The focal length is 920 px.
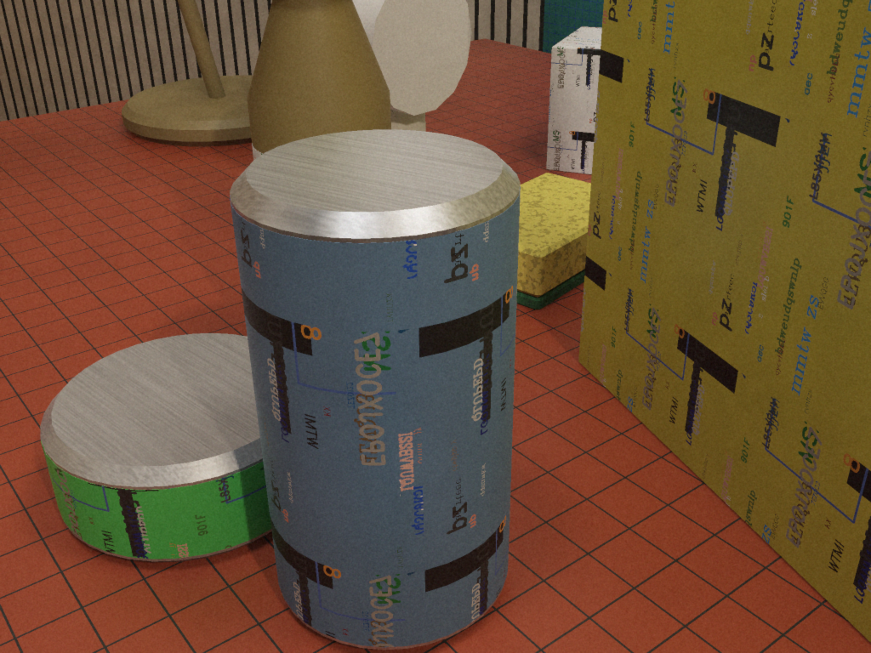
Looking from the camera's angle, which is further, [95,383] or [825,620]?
[95,383]

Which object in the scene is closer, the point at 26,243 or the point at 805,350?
the point at 805,350

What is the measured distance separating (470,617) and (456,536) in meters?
0.031

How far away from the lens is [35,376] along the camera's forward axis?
14.40 inches

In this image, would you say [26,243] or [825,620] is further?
[26,243]

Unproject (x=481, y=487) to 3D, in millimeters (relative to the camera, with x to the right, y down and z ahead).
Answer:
(11, 39, 224)

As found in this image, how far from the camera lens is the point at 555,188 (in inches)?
18.40

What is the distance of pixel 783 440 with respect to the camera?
25.8cm

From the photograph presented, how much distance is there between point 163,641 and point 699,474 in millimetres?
172

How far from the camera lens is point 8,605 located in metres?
0.256

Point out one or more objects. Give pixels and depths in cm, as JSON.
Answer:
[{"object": "can", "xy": [161, 451], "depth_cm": 26.0}]

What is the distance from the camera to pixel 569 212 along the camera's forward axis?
43.7cm

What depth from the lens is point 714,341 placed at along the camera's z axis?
0.280 meters

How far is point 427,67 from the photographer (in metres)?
0.406

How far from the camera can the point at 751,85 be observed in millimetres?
244

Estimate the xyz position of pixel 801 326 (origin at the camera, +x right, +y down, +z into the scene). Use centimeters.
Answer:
(9.7, 0.0, 24.2)

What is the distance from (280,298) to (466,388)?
0.046 metres

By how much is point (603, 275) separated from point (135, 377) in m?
0.167
